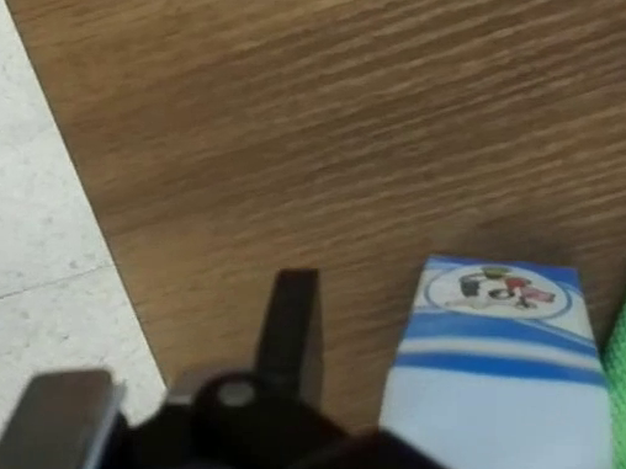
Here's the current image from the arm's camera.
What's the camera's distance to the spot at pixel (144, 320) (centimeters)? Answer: About 24.8 cm from the camera.
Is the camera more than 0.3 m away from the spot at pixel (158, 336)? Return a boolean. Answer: False
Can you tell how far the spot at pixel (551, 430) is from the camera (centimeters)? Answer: About 13.6 cm from the camera.
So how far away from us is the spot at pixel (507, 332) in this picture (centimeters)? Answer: I'd estimate 15.9 cm.
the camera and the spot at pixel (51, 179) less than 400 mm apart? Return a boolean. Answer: False
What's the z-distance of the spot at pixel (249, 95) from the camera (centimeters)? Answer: Looks like 22.7 cm.
